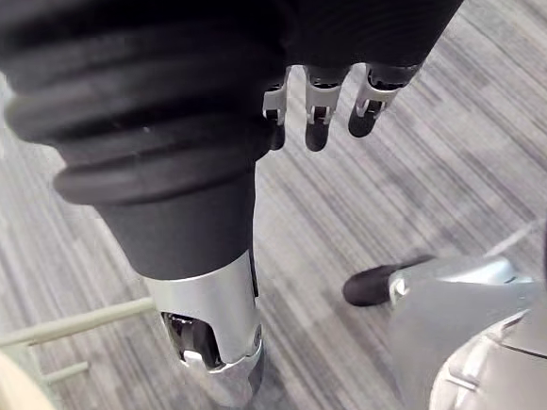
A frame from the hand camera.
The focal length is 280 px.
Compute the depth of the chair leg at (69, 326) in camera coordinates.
around 41.1 cm

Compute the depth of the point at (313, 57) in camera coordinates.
around 7.5 cm

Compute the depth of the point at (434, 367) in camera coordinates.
around 18.2 cm

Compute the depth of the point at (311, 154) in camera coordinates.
around 65.3 cm

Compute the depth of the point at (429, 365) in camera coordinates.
around 18.8 cm

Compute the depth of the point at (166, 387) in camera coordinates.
around 68.6 cm

